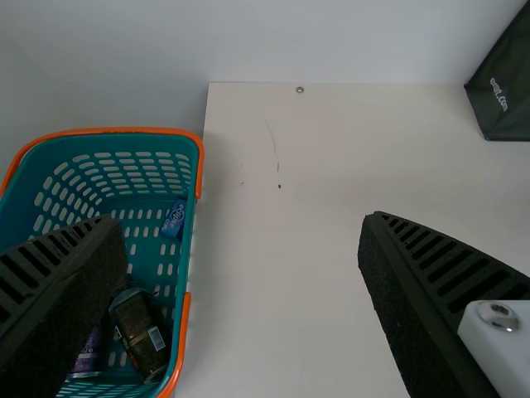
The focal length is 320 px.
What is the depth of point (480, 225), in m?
0.473
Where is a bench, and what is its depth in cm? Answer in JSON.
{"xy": [285, 274], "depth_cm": 44.4}
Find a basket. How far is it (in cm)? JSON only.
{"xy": [108, 131], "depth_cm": 50.5}
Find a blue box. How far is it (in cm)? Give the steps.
Position in the image: (174, 216)
Edges: (169, 237), (178, 199)
Size in the image = √((178 − 169)² + (237 − 199)²) = 39 px
Real size ≈ 7.6 cm
Distance from the camera = focal length × real size ÷ size in the image = 320 × 7.6 ÷ 39 = 62.4 cm
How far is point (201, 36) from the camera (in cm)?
52.6
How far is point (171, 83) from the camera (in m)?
0.611
